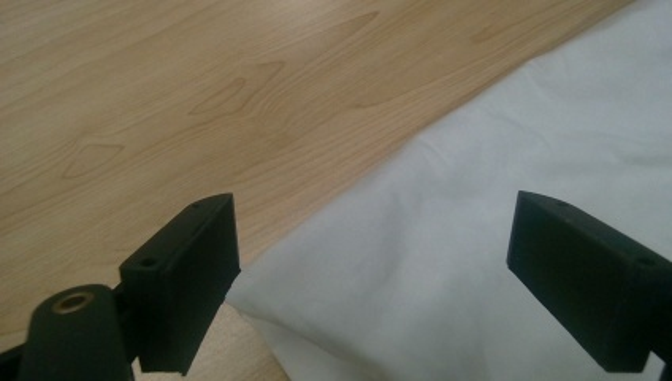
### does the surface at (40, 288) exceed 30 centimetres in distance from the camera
Nope

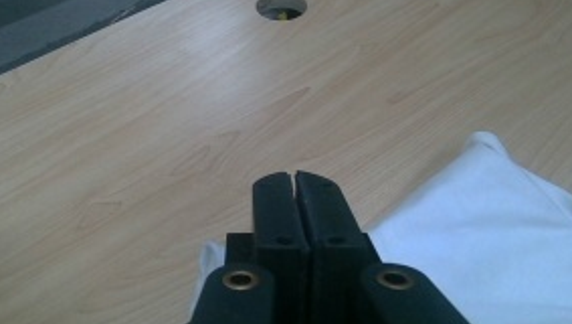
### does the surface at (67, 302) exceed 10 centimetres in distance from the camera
Yep

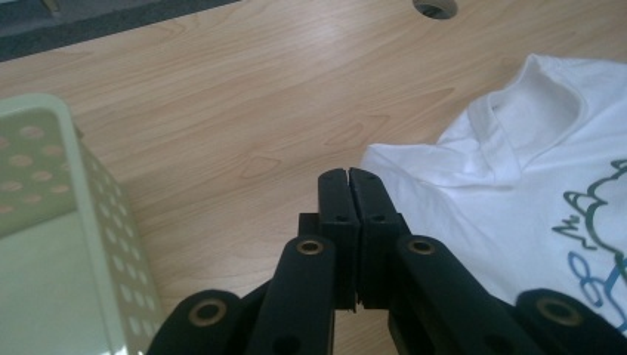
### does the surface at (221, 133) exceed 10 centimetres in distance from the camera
Yep

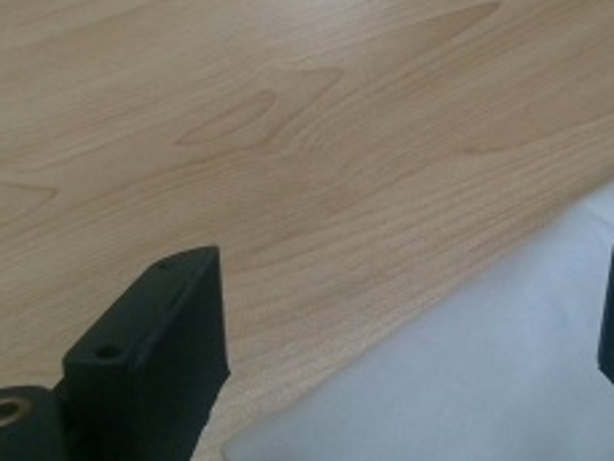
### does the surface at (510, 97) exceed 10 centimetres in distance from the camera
Yep

